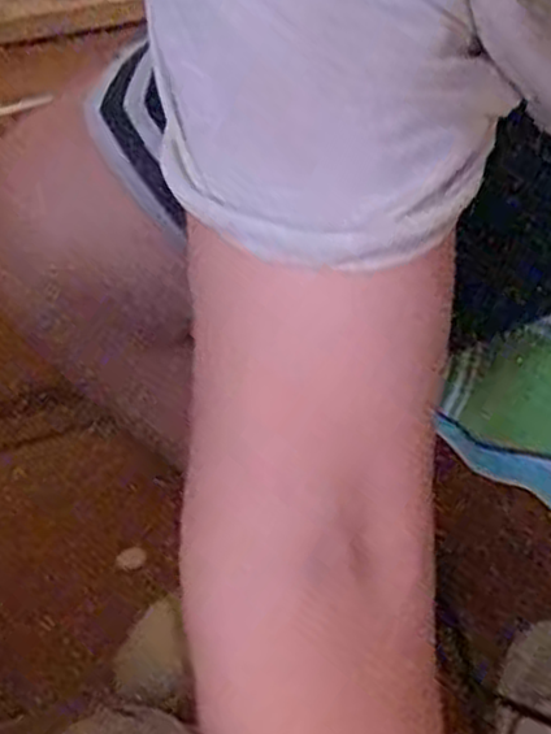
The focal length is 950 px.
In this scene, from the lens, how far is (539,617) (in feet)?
1.906

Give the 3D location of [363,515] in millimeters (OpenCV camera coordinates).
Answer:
(25, 43, 275)

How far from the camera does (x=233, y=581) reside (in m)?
0.277

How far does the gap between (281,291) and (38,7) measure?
2.009 feet

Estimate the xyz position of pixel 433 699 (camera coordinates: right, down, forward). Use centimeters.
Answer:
(5.0, 10.6, 30.1)

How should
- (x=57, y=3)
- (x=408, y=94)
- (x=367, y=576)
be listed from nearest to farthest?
(x=408, y=94) < (x=367, y=576) < (x=57, y=3)

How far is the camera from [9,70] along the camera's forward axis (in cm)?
75.6

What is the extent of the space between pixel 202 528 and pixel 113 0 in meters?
0.673

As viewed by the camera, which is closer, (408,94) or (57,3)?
(408,94)

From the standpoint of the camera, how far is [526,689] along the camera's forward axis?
1.867 feet

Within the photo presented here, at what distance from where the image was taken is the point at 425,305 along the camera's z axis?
270mm

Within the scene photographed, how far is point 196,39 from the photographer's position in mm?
252

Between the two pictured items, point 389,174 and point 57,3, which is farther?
point 57,3

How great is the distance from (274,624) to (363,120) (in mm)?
145

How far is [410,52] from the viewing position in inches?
9.66

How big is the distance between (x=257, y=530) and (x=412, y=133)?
0.118 meters

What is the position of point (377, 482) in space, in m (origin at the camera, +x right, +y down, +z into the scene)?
(0.029, 0.034, 0.275)

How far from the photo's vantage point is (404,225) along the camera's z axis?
25.7 centimetres

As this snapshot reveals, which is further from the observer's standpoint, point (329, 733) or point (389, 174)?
point (329, 733)

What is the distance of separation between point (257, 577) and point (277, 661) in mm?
27

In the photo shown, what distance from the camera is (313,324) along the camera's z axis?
26.7cm

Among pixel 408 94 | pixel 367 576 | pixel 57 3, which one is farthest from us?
pixel 57 3

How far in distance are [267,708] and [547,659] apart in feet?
1.128
